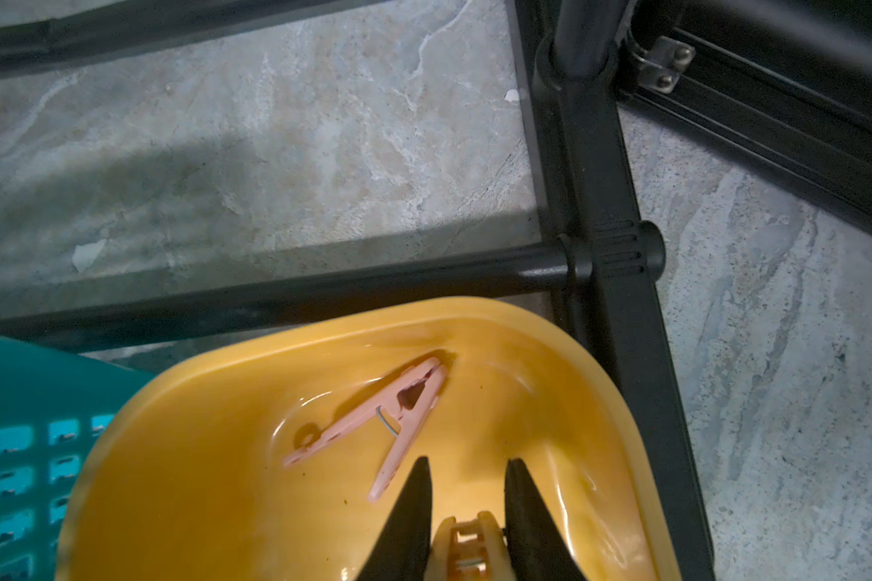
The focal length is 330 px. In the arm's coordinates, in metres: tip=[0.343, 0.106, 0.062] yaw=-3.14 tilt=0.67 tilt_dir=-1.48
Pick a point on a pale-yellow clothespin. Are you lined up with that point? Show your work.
Pale-yellow clothespin: pixel (467, 550)
Spot straight below the gripper: (473, 441)
Offset right in the picture ≈ 0.001 m
Offset up in the picture ≈ -0.008 m
Picture right, in the arm's axes = (cos(yaw), sin(yaw)) = (cos(-3.14), sin(-3.14)) = (-1.000, -0.002)
Picture up, in the arm's axes = (-sin(yaw), cos(yaw)) = (0.002, -1.000)
Move = offset right × picture right + offset up × picture up = 0.001 × (-1.000, -0.002) + (-0.008) × (0.002, -1.000) = (-0.001, 0.008) m
New position = tip + move = (0.343, 0.106) + (-0.001, 0.008) = (0.342, 0.114) m
Distance to move = √((-0.001)² + 0.008²) = 0.008 m
Lined up (within 0.02 m)? 0.008 < 0.02, so yes
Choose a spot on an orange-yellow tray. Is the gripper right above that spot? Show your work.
Orange-yellow tray: pixel (190, 482)
Spot straight below the gripper: (473, 441)
Offset right in the picture ≈ -0.105 m
Offset up in the picture ≈ -0.011 m
Picture right, in the arm's axes = (cos(yaw), sin(yaw)) = (cos(-3.14), sin(-3.14)) = (-1.000, -0.002)
Picture up, in the arm's axes = (-sin(yaw), cos(yaw)) = (0.002, -1.000)
Move = offset right × picture right + offset up × picture up = -0.105 × (-1.000, -0.002) + (-0.011) × (0.002, -1.000) = (0.105, 0.011) m
New position = tip + move = (0.343, 0.106) + (0.105, 0.011) = (0.448, 0.117) m
Distance to move = √(0.105² + 0.011²) = 0.106 m
Lined up (within 0.02 m)? 0.106 ≥ 0.02, so no
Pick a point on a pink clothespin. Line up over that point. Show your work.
Pink clothespin: pixel (342, 431)
Spot straight below the gripper: (473, 441)
Offset right in the picture ≈ -0.058 m
Offset up in the picture ≈ 0.003 m
Picture right, in the arm's axes = (cos(yaw), sin(yaw)) = (cos(-3.14), sin(-3.14)) = (-1.000, -0.002)
Picture up, in the arm's axes = (-sin(yaw), cos(yaw)) = (0.002, -1.000)
Move = offset right × picture right + offset up × picture up = -0.058 × (-1.000, -0.002) + 0.003 × (0.002, -1.000) = (0.058, -0.003) m
New position = tip + move = (0.343, 0.106) + (0.058, -0.003) = (0.401, 0.103) m
Distance to move = √(0.058² + (-0.003)²) = 0.058 m
Already lined up (within 0.02 m)? 0.058 ≥ 0.02, so no
